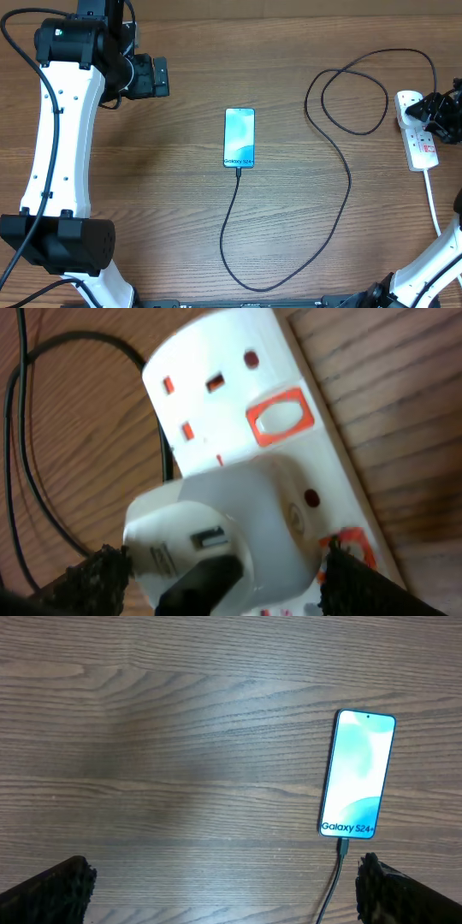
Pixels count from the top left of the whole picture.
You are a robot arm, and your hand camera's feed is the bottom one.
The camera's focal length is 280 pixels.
how wide the phone near (360, 772) is in centimeters? Reply in plain English. -> I'd put it at 7.4 cm.
need distance the charger near (341, 850) to the phone near (360, 772)
Answer in centimeters. Reply in plain English. -> They're about 10.3 cm apart.
What's the real length of the phone near (360, 772), longest dimension in centimeters? Reply in plain English. -> I make the phone near (360, 772) about 15.4 cm.
Where along the depth axis is the phone near (360, 772), counting from the camera in centimeters? Reply in plain English. -> Maybe 34.5 cm.
